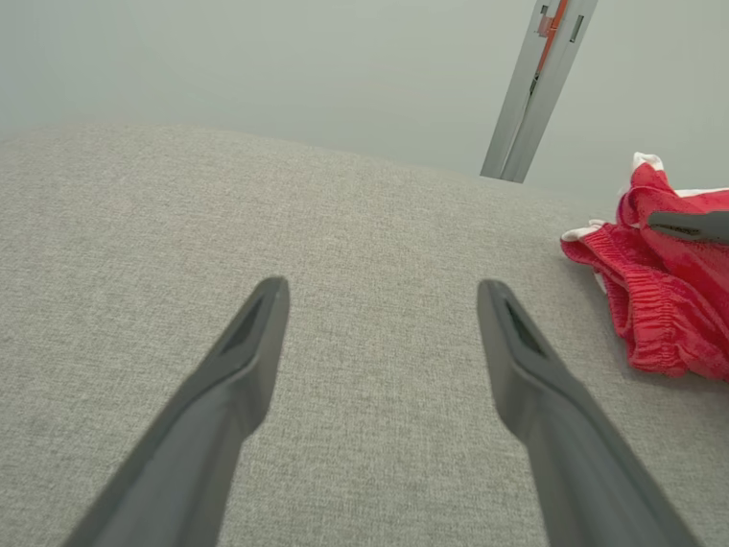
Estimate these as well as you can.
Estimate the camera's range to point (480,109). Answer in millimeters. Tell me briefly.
The distance between the lens and point (480,109) is 708 mm.
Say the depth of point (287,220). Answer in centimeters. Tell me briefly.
Point (287,220) has a depth from the camera of 32.1 cm.
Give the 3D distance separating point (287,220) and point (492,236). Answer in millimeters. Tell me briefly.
Between point (287,220) and point (492,236), the distance is 151 mm.
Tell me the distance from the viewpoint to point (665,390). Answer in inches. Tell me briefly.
Point (665,390) appears at a camera distance of 9.8 in.
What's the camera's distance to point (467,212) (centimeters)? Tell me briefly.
Point (467,212) has a depth from the camera of 37.4 cm.
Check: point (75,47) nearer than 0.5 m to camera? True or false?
false
